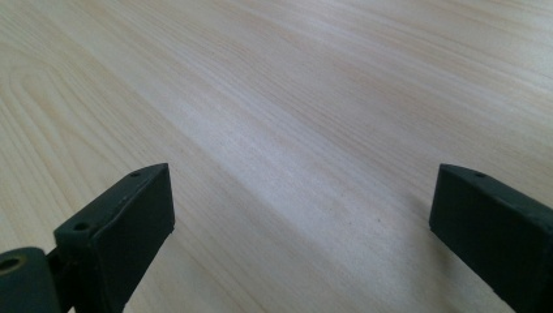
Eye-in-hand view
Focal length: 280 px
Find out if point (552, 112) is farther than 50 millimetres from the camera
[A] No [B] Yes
[B]
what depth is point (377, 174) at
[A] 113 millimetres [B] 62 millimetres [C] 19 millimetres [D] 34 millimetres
[A]
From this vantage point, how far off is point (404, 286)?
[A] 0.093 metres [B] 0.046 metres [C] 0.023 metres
[A]
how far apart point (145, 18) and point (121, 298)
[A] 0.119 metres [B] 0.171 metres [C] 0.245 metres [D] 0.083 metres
[B]
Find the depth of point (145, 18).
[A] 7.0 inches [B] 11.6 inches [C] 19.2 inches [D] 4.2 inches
[A]
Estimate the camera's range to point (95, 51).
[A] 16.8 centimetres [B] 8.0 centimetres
[A]
